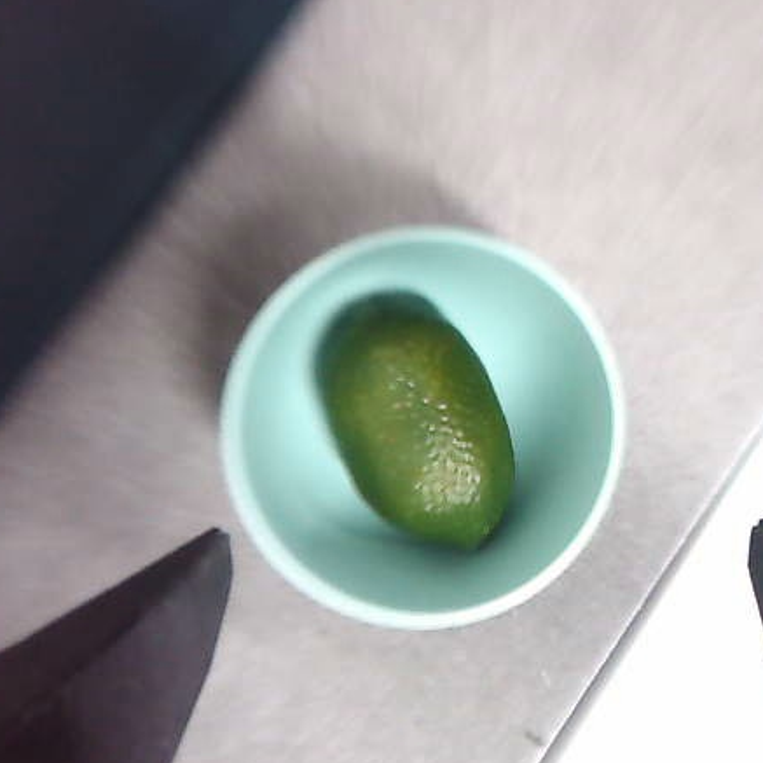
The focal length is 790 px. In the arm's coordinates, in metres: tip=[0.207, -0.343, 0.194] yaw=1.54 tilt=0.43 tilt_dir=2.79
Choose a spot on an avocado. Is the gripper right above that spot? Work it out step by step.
Avocado: pixel (418, 432)
Going straight down, the gripper lands at: (440, 470)
Error right in the image ≈ -0.007 m
Error up in the image ≈ 0.012 m
Image right, in the arm's axes = (cos(yaw), sin(yaw)) = (cos(1.54), sin(1.54)) = (0.031, 1.000)
Image up, in the arm's axes = (-sin(yaw), cos(yaw)) = (-1.000, 0.031)
Move = error right × image right + error up × image up = -0.007 × (0.031, 1.000) + 0.012 × (-1.000, 0.031) = (-0.012, -0.007) m
Goal = tip + move = (0.207, -0.343) + (-0.012, -0.007) = (0.195, -0.350) m
Distance to move = √((-0.012)² + (-0.007)²) = 0.014 m
Lined up (within 0.02 m)? 0.014 < 0.02, so yes
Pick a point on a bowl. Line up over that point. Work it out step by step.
Bowl: pixel (542, 344)
Going straight down, the gripper lands at: (440, 470)
Error right in the image ≈ 0.035 m
Error up in the image ≈ 0.040 m
Image right, in the arm's axes = (cos(yaw), sin(yaw)) = (cos(1.54), sin(1.54)) = (0.031, 1.000)
Image up, in the arm's axes = (-sin(yaw), cos(yaw)) = (-1.000, 0.031)
Move = error right × image right + error up × image up = 0.035 × (0.031, 1.000) + 0.040 × (-1.000, 0.031) = (-0.039, 0.036) m
Goal = tip + move = (0.207, -0.343) + (-0.039, 0.036) = (0.168, -0.307) m
Distance to move = √((-0.039)² + 0.036²) = 0.053 m
Lined up to begin with (within 0.02 m)? 0.053 ≥ 0.02, so no
